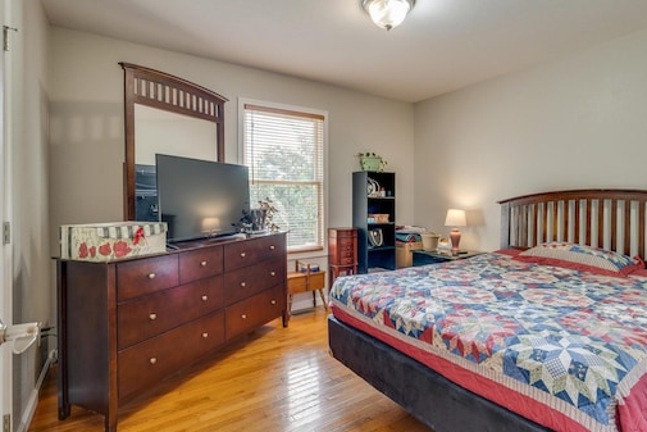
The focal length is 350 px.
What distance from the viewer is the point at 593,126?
3.05m

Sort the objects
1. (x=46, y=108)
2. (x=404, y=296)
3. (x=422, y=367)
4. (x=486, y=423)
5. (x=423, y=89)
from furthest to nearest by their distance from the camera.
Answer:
1. (x=423, y=89)
2. (x=46, y=108)
3. (x=404, y=296)
4. (x=422, y=367)
5. (x=486, y=423)

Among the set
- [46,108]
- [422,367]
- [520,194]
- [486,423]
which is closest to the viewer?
[486,423]

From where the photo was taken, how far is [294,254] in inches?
164

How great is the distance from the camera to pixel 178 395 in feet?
8.16

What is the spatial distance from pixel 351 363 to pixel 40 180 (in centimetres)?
244

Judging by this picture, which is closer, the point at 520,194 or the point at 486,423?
the point at 486,423

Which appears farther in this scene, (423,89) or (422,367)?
(423,89)

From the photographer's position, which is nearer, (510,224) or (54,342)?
(54,342)

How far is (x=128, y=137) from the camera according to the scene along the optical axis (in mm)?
2947

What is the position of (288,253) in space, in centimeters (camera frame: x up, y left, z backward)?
(-42, 38, -413)

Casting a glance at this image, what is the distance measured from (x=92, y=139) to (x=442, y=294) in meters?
2.99

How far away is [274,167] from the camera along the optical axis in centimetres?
402

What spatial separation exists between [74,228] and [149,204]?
79cm

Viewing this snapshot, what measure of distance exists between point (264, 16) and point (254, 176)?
165 cm

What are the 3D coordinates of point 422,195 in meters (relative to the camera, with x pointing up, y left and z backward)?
(0.30, -1.45, -4.98)

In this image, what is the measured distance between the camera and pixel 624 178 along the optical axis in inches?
113

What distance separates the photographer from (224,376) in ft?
8.89

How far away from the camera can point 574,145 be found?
3202 mm

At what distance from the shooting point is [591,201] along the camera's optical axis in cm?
307

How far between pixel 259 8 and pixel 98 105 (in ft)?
5.22

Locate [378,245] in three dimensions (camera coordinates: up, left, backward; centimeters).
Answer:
(-38, -73, -454)

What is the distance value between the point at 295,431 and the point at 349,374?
0.72 metres
